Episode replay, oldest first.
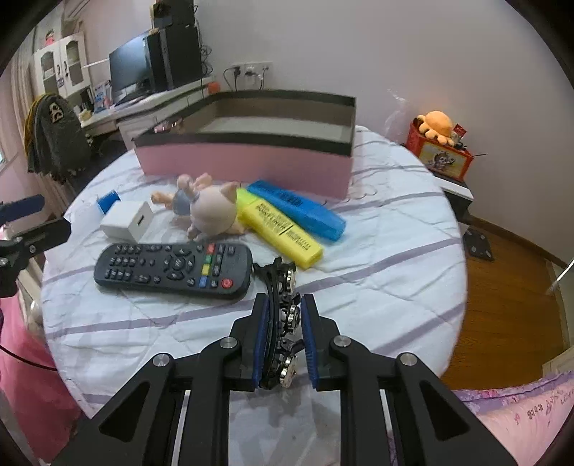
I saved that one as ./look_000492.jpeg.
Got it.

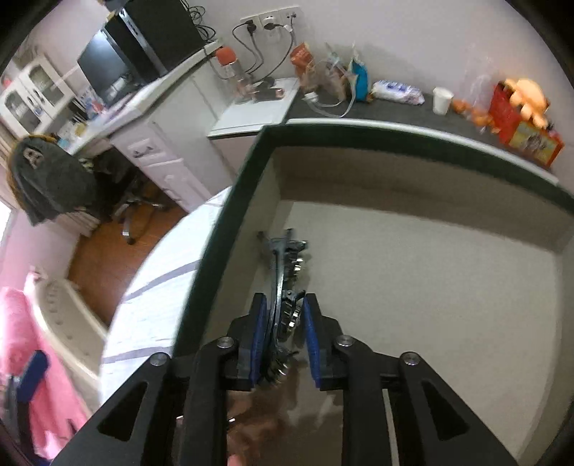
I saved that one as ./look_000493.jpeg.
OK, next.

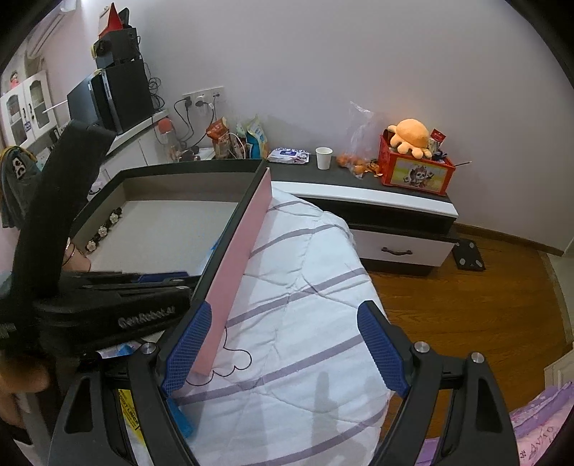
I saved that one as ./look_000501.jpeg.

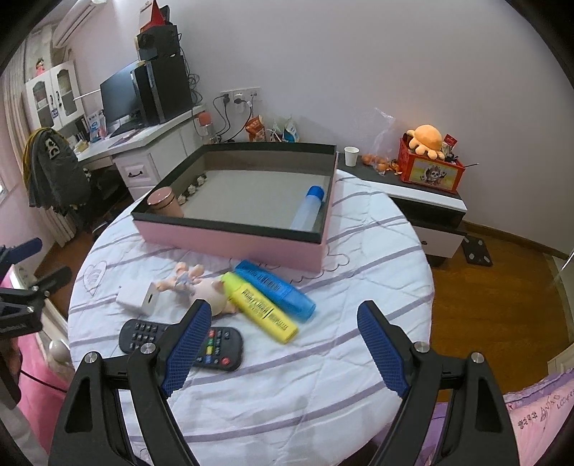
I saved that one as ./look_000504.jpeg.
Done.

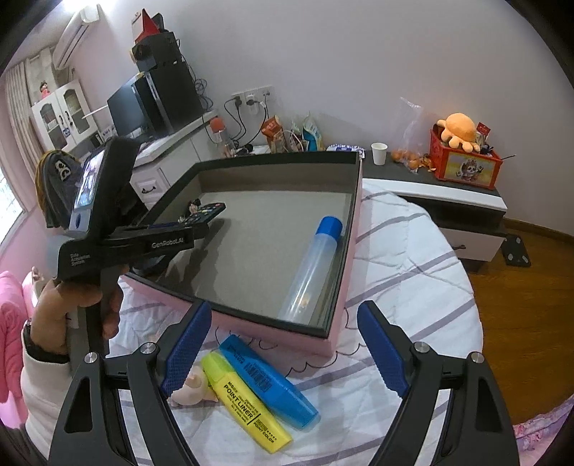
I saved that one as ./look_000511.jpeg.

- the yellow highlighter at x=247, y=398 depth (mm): 138
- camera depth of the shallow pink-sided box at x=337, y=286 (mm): 143
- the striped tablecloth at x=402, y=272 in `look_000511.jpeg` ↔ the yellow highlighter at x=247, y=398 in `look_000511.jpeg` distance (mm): 178
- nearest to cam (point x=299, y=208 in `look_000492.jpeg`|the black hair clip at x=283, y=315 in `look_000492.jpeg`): black hair clip at x=283, y=315 in `look_000492.jpeg`
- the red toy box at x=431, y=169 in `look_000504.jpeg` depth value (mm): 823
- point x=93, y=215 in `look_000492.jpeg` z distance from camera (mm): 209
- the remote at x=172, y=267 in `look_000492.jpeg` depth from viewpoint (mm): 145
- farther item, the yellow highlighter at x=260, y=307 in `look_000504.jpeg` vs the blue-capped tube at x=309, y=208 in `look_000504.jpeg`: blue-capped tube
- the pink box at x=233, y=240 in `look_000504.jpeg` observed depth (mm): 249
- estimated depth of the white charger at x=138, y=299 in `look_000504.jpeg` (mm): 215
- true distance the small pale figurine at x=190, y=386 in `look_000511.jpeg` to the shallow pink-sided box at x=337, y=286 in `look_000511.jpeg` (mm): 134
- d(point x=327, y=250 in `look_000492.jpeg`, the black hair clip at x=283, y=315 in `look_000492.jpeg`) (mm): 68
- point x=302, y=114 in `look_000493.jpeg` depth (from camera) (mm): 678
